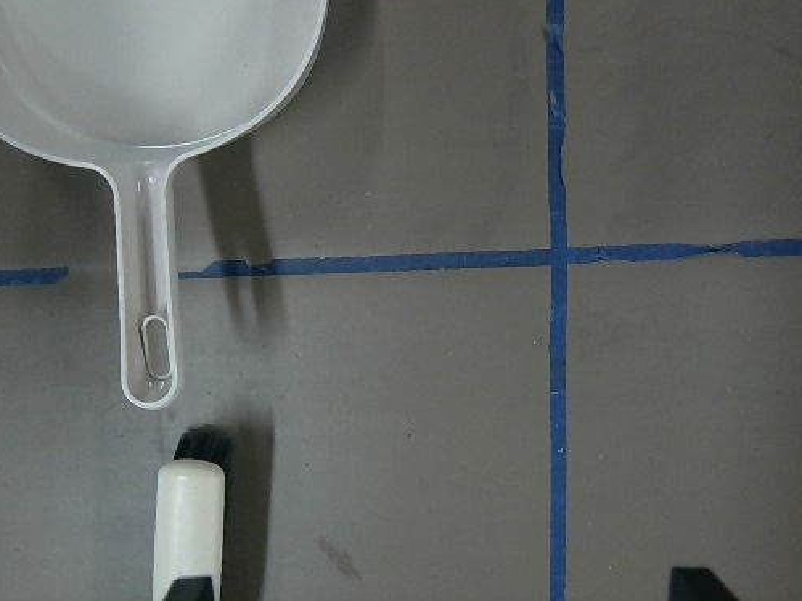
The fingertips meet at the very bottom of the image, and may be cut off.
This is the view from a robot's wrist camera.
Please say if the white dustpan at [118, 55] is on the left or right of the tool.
Left
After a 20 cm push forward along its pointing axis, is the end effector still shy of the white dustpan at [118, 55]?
Yes
